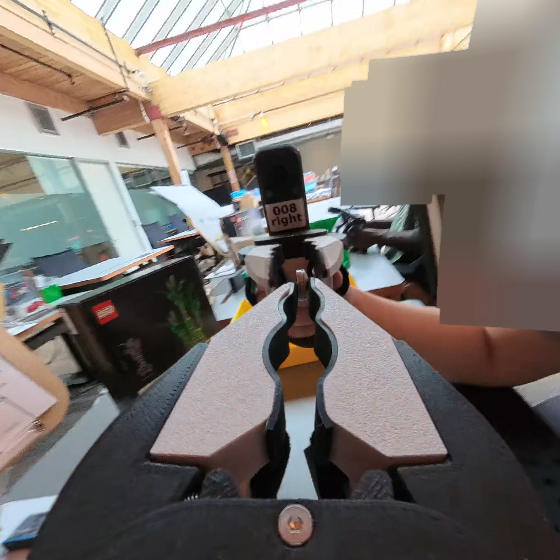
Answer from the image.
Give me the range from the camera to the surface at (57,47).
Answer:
Approximately 439 cm.
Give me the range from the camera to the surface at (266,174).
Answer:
Approximately 31 cm.
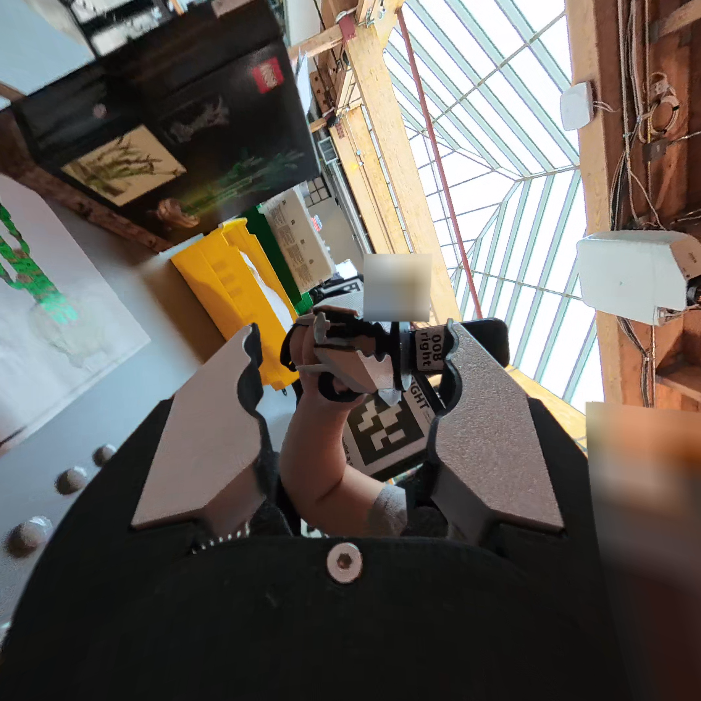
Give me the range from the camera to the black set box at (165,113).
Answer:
Approximately 27 cm.
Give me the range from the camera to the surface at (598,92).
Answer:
Approximately 189 cm.
